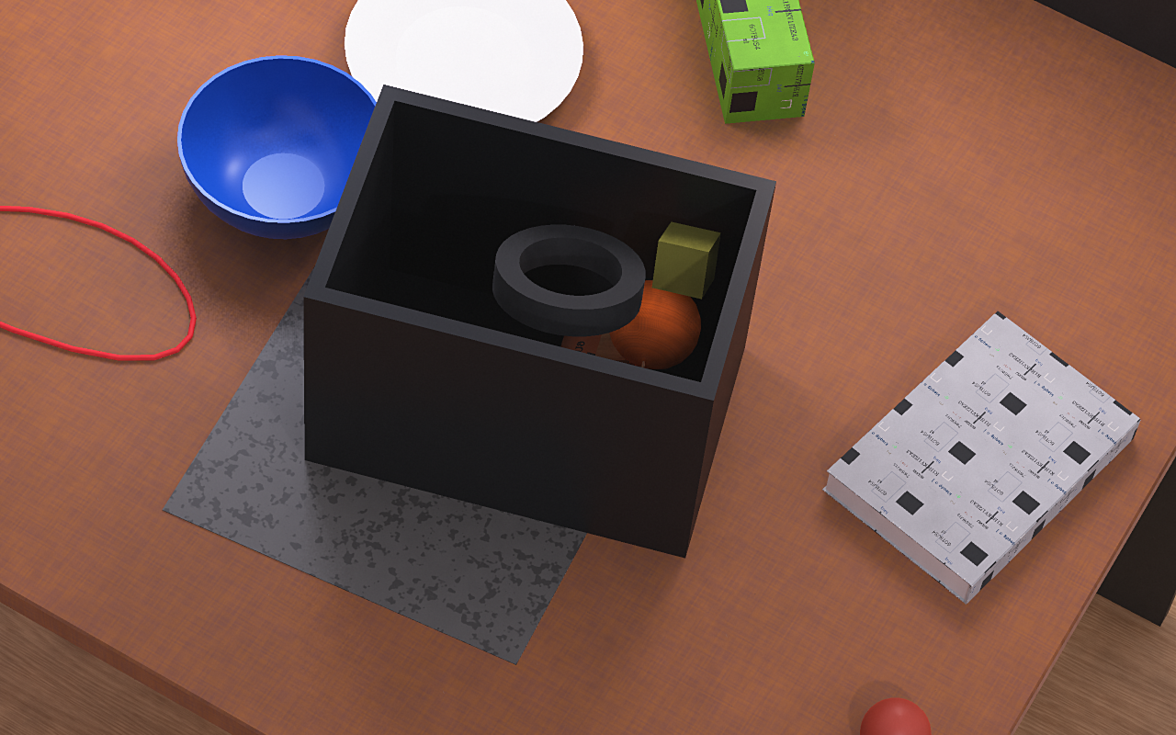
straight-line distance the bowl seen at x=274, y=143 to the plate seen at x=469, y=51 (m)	0.19
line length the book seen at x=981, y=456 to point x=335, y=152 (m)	0.58
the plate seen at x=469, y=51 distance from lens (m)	2.80
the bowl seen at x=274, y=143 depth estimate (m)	2.73
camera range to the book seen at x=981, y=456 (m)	2.58
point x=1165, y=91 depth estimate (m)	2.83
